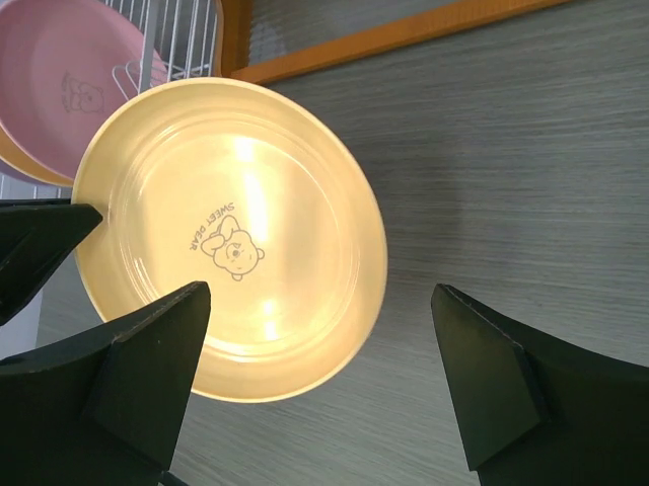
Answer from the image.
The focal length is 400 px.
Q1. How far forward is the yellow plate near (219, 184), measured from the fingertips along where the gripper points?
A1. 10.1 centimetres

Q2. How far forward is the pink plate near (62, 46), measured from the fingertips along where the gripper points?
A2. 32.7 centimetres

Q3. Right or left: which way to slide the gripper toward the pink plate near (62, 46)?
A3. left

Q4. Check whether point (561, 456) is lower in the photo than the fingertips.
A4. yes

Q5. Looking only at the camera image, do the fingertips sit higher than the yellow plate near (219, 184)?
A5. no

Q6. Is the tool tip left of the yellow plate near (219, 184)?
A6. no

